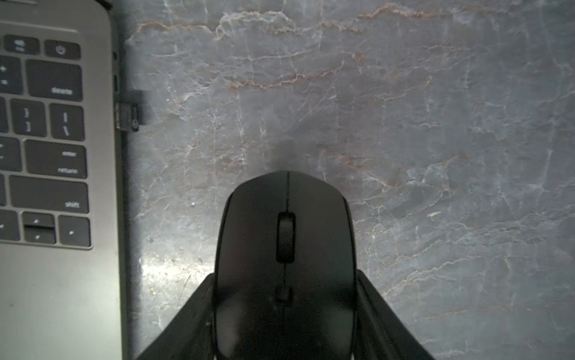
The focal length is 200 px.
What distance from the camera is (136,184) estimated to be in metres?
0.120

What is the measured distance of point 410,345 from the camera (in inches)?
1.89

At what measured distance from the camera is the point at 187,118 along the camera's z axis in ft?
0.376

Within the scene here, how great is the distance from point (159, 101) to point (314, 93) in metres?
0.087

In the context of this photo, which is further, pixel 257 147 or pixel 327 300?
pixel 257 147

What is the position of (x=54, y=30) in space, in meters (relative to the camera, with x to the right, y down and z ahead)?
(-0.115, -0.068, 0.101)

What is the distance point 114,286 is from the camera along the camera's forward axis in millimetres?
126

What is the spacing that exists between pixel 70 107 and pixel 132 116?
0.104 feet

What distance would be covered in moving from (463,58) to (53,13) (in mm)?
219

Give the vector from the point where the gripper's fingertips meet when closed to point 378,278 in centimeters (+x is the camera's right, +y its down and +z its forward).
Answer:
(6.4, 1.4, 3.9)

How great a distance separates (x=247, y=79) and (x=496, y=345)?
0.243 m

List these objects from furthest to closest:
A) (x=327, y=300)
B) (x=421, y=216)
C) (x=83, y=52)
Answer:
(x=421, y=216) → (x=83, y=52) → (x=327, y=300)

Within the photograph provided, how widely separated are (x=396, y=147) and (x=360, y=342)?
9.7cm

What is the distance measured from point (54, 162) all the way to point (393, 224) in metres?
0.202

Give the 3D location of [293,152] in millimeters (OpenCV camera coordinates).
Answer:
(6, -12, 120)

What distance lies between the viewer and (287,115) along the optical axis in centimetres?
11.6

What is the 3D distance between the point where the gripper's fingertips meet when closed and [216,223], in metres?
0.056

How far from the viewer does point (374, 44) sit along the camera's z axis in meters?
0.112

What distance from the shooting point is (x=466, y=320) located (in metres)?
0.142

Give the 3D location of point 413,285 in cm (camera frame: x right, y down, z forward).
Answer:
(8.9, 7.0, 13.6)

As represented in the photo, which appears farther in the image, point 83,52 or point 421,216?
point 421,216

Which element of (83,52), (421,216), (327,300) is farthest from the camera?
(421,216)

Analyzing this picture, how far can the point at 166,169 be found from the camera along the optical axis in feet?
0.390

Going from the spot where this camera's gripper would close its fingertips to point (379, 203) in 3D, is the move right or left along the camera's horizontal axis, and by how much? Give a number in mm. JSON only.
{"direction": "right", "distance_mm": 60}

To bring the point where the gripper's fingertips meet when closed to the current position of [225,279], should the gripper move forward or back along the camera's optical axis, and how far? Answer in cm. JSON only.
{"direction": "back", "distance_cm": 2.4}

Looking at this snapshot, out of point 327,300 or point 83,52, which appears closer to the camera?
point 327,300

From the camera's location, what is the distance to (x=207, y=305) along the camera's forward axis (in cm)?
6.6
